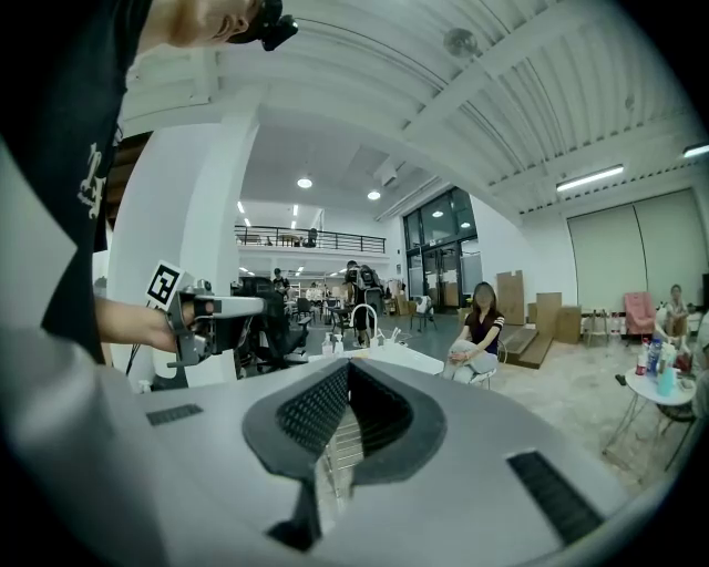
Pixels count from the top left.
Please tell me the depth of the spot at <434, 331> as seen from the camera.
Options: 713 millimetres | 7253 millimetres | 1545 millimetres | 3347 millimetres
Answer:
3347 millimetres
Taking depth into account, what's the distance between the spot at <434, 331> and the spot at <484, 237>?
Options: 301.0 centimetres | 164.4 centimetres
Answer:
301.0 centimetres
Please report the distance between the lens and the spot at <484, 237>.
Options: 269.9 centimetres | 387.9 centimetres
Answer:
387.9 centimetres
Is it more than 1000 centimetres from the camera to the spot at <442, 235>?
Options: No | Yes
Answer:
No
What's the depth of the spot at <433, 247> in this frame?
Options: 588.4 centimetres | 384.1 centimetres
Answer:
588.4 centimetres
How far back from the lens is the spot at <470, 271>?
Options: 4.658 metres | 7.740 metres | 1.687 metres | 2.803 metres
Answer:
4.658 metres
